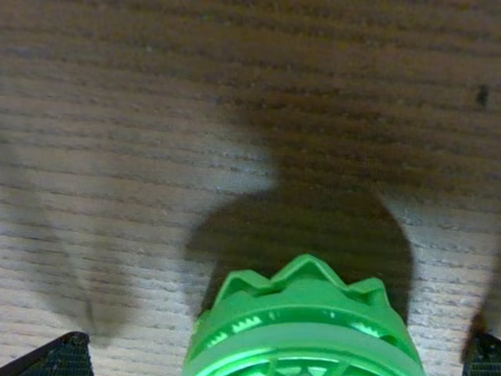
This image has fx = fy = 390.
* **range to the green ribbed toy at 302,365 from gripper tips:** 3.1 cm
